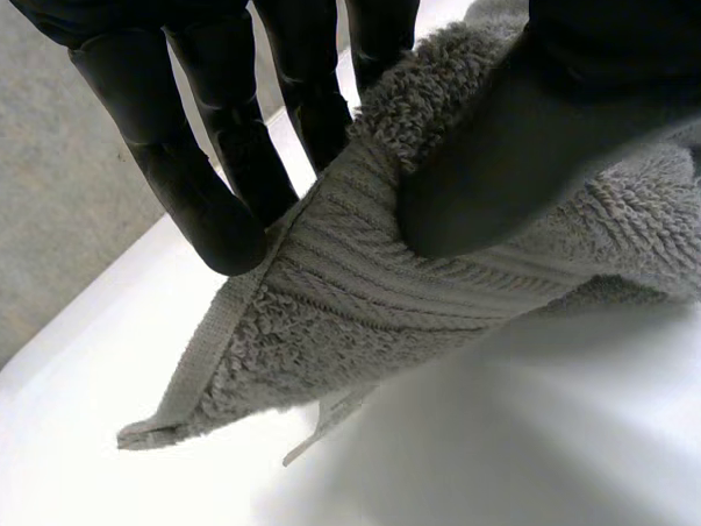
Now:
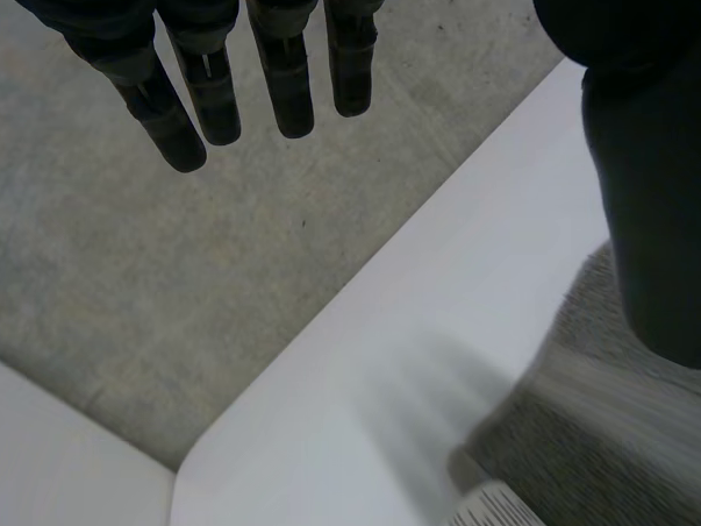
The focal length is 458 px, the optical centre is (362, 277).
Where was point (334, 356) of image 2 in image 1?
[138, 270]
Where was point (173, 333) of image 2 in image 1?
out of view
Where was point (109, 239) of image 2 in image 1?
out of view
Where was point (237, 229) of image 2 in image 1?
[50, 157]
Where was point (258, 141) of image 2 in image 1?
[69, 74]
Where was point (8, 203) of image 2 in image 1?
out of view
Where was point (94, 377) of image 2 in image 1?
out of view
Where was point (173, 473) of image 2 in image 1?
out of view
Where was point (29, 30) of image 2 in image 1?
out of view
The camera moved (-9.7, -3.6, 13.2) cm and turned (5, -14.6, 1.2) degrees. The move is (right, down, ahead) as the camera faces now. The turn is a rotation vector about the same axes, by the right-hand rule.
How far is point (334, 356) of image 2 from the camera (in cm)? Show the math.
Match in image 1: (138, 270)
Lens distortion: small
Corrected for the turn = (138, 270) rotated by (-5, 14.6, -1.2) degrees = (269, 312)
Disparity in x = 269 - 334 = -65 px
Pixels from centre = 269 - 362 = -93 px
Depth = (focal length * move right - pixels from centre * move ahead) / disparity = (458 * (-9.7) - (-93) * 13.2) / (-65) = (-4442.6 - (-1227.6)) / (-65) = -3215 / (-65) = 49.5 cm
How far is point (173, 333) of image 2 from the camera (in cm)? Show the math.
Match in image 1: out of view, so can't triangulate
Depth ≈ 57.1 cm
